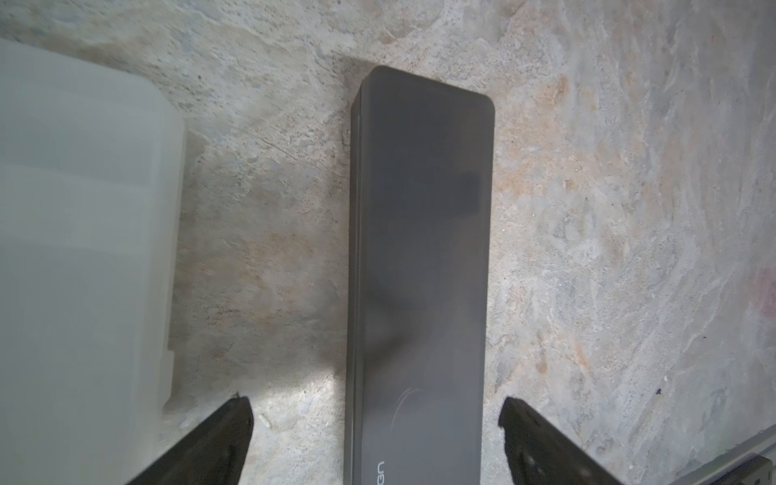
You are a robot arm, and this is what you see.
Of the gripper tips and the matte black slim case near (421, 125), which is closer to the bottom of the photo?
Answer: The gripper tips.
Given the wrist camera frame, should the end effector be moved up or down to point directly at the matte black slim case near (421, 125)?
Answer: Up.
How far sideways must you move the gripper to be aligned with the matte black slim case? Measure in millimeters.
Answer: Right 18 millimetres.
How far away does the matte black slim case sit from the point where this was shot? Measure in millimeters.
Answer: 119 millimetres.
